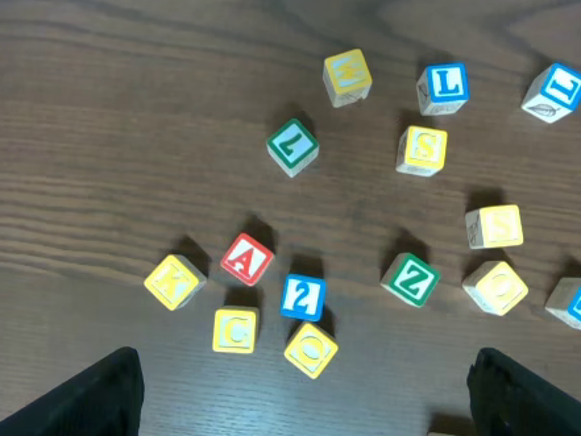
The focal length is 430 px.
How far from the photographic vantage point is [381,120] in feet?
1.171

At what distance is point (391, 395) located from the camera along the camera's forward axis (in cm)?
33.1

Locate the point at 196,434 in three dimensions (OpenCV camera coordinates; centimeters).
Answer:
(-7.2, 16.8, 33.2)

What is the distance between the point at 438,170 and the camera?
0.326 metres

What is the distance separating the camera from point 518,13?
0.365 m

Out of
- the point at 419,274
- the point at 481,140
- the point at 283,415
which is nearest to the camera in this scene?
the point at 419,274

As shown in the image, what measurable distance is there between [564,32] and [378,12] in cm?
16.2

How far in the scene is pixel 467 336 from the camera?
33.5 centimetres

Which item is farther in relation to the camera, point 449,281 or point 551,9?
point 551,9

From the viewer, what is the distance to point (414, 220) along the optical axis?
1.137 ft

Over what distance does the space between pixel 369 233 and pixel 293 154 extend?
8.9cm

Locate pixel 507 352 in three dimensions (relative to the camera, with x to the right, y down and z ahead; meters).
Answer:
(0.173, 0.107, 0.333)

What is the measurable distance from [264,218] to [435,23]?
0.224 metres

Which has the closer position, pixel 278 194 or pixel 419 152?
pixel 419 152

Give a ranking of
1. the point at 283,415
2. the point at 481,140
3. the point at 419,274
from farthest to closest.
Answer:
1. the point at 481,140
2. the point at 283,415
3. the point at 419,274

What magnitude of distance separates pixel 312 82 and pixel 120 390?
319 millimetres

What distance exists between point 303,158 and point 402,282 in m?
0.118

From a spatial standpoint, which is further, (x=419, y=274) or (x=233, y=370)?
(x=233, y=370)

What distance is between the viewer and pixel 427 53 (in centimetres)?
36.3

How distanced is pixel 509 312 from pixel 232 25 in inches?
13.06

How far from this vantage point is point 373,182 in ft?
1.151

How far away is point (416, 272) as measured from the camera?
0.312 meters

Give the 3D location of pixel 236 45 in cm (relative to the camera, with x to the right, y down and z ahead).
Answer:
(-4.6, -14.7, 36.7)
